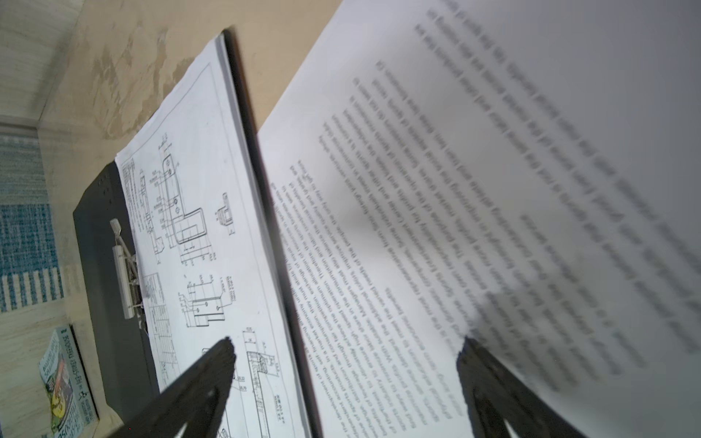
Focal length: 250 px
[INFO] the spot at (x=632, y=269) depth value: 7.7 centimetres
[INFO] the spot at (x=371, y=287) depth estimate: 12.7 centimetres
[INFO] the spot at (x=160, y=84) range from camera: 22.6 centimetres
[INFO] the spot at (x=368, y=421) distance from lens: 13.5 centimetres
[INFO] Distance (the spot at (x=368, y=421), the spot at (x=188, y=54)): 27.3 centimetres
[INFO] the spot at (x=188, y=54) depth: 19.8 centimetres
